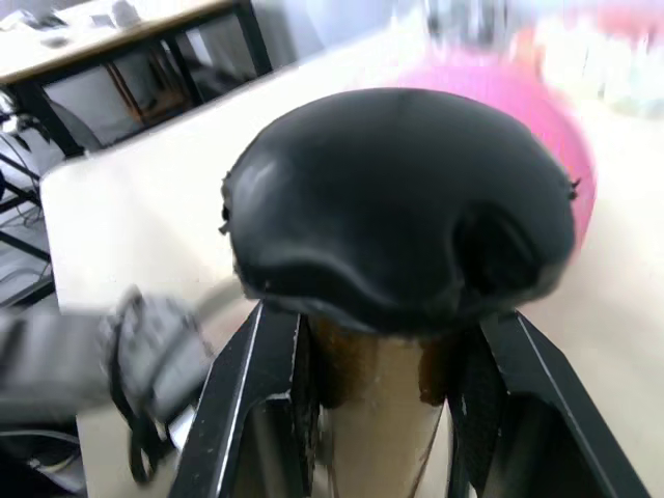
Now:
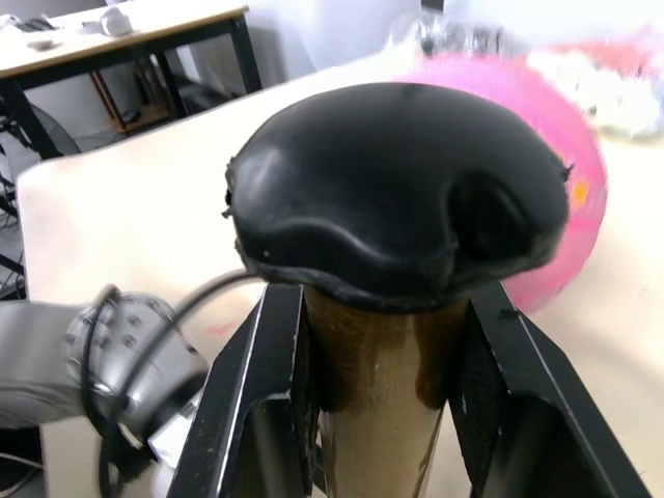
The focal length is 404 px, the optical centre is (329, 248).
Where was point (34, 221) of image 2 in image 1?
[58, 226]
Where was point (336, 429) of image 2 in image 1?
on the gripper
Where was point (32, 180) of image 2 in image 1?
[53, 184]
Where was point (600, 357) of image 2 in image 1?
[593, 345]
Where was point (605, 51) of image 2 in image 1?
[618, 19]
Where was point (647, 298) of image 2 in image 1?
[645, 284]
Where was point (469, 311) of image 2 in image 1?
on the gripper
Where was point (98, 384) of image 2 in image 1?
[120, 386]
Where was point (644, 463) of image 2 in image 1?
[628, 447]
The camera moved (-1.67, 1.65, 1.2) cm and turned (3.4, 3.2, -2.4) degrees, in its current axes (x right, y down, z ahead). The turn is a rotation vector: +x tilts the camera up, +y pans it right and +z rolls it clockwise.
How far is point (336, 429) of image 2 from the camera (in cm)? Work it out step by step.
Match in image 1: it moves with the camera, so can't triangulate
Estimated depth ≈ 8.2 cm
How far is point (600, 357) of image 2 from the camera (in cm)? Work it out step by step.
Match in image 1: (593, 345)
Lens distortion: small
With the camera's turn undone = (593, 345) rotated by (-3.4, -3.2, 2.4) degrees = (561, 377)
Shift in x = 561 - 600 = -39 px
Pixels from centre = 561 - 329 = 232 px
Depth = (focal length · move right - pixels from centre · move ahead) / shift = (404 · (-1.67) - 232 · 1.2) / (-39) = (-674.68 - 278.4) / (-39) = -953.08 / (-39) = 24.4 cm
